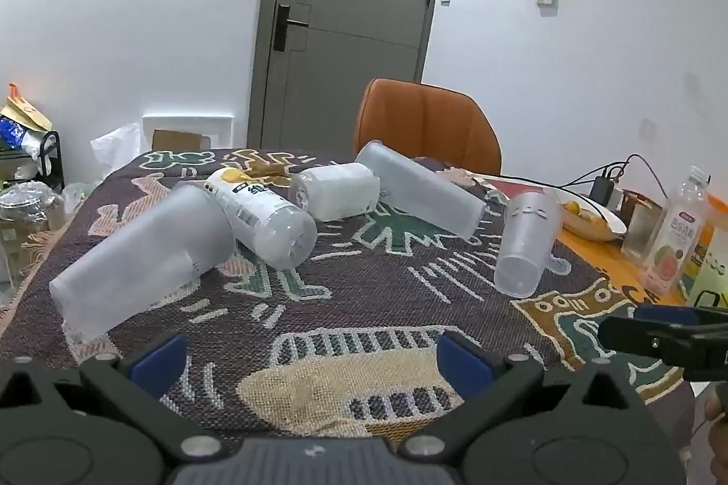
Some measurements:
[INFO] Distance (the frosted cup at <532, 213>, the patterned cloth at <327, 346>): 30.2 centimeters
[INFO] range to the frosted cup at <532, 213>: 40.5 centimeters
[INFO] gripper opening for the labelled plastic bottle at <266, 223>: 5.7 centimeters
[INFO] viewer distance to the patterned cloth at <327, 346>: 28.5 centimeters
